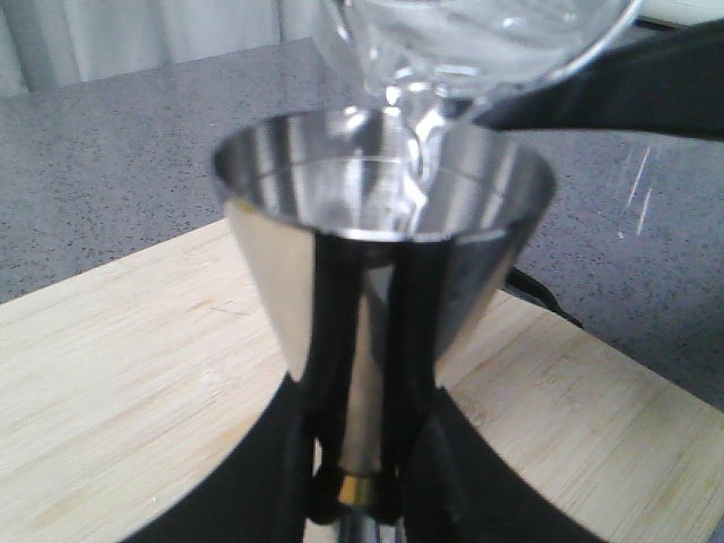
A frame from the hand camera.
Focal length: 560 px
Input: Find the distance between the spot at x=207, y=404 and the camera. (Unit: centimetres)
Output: 23.2 centimeters.
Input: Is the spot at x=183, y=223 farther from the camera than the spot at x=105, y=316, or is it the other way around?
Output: The spot at x=183, y=223.
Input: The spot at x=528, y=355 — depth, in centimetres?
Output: 26.1 centimeters.
